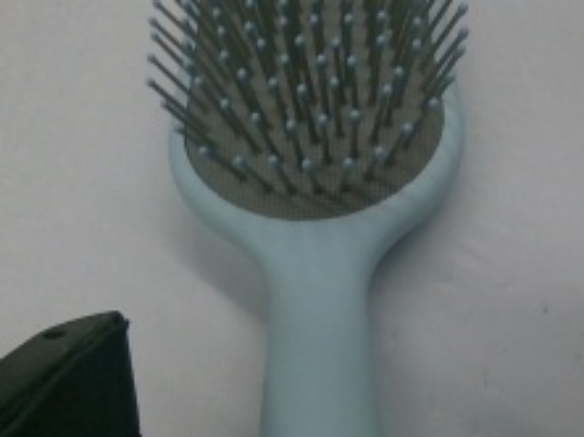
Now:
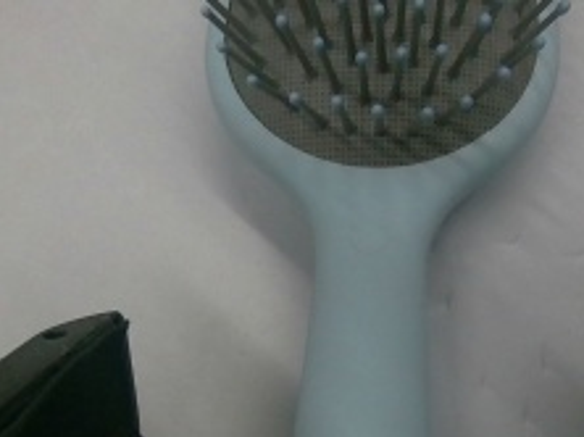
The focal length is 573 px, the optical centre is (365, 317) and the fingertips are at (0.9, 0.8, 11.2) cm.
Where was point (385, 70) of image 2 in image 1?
[316, 141]
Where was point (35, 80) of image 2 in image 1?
[22, 185]
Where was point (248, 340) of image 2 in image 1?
[215, 387]
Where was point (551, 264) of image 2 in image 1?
[482, 296]
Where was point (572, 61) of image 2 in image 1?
[478, 133]
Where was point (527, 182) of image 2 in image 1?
[453, 230]
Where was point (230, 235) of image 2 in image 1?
[196, 298]
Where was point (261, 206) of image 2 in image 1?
[224, 272]
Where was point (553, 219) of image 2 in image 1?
[480, 259]
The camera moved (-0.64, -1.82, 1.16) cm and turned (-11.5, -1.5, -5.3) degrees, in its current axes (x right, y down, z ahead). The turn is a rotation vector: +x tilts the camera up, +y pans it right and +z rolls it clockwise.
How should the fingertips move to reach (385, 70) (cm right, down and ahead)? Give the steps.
In image 1: (316, 141)
Lens distortion: small
Corrected for the turn = (316, 141) rotated by (11.5, 1.5, 5.3) degrees = (351, 2)
Shift in y = 2 − 70 = -68 px
Pixels from centre = 2 − 317 = -315 px
Depth = (focal length × move down − pixels from centre × move ahead) / shift = (573 × (-1.82) − (-315) × 1.16) / (-68) = (-1042.86 − (-365.4)) / (-68) = -677.46 / (-68) = 10.0 cm
Right of the camera = (x − centre x) × depth / focal length = (385 − 365) × 10.0 / 573 = 0.3 cm
Down from the camera = (y − centre y) × depth / focal length = (70 − 317) × 10.0 / 573 = -4.3 cm
From the fingertips = (right, down, depth) − fingertips = (0.3, -4.3, 10.0) − (0.9, 0.8, 11.2) = (-0.6, -5.1, -1.2) cm
Would the fingertips close on that exact spot? no
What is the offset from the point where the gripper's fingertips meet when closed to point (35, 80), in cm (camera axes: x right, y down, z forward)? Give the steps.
In image 1: (22, 185)
Lens distortion: small
Corrected for the turn = (22, 185) rotated by (11.5, 1.5, 5.3) degrees = (37, 26)
Shift in y = 26 − 80 = -54 px
Pixels from centre = 26 − 317 = -291 px
Depth = (focal length × move down − pixels from centre × move ahead) / shift = (573 × (-1.82) − (-291) × 1.16) / (-54) = (-1042.86 − (-337.56)) / (-54) = -705.3 / (-54) = 13.1 cm
Right of the camera = (x − centre x) × depth / focal length = (35 − 365) × 13.1 / 573 = -7.5 cm
Down from the camera = (y − centre y) × depth / focal length = (80 − 317) × 13.1 / 573 = -5.4 cm
From the fingertips = (right, down, depth) − fingertips = (-7.5, -5.4, 13.1) − (0.9, 0.8, 11.2) = (-8.4, -6.2, 1.9) cm
Would the fingertips close on that exact spot? no
